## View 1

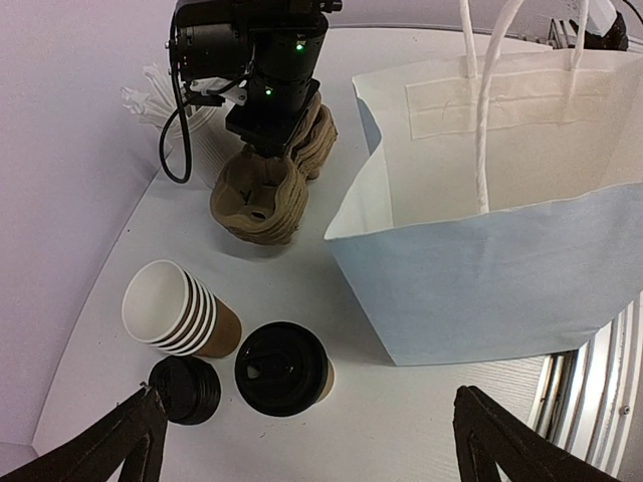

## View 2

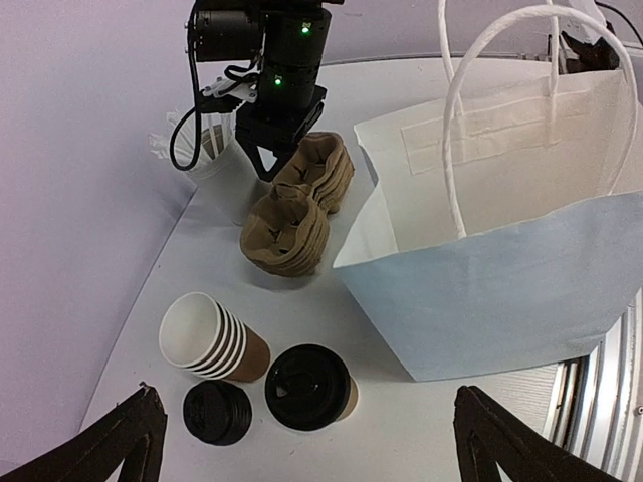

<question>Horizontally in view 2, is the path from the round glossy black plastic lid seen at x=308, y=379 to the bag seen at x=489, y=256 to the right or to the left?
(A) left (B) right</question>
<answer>(B) right</answer>
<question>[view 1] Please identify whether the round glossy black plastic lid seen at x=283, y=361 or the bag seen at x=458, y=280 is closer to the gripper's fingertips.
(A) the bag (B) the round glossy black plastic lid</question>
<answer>(A) the bag</answer>
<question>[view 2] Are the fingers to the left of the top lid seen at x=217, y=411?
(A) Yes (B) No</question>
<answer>(B) No</answer>
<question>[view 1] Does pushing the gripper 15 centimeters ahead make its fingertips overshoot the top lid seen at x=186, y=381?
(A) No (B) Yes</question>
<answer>(A) No</answer>
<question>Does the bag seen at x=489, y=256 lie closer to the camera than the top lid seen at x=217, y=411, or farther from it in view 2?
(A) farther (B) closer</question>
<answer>(B) closer</answer>
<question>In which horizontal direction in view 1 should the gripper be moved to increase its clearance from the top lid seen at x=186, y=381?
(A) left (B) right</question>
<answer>(B) right</answer>
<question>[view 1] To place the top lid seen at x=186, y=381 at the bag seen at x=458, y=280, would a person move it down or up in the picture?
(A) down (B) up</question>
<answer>(B) up</answer>
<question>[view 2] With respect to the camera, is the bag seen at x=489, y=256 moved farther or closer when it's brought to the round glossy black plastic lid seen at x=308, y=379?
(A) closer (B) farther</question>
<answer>(B) farther</answer>
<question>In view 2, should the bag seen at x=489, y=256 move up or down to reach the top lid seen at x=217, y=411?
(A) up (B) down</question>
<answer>(B) down</answer>
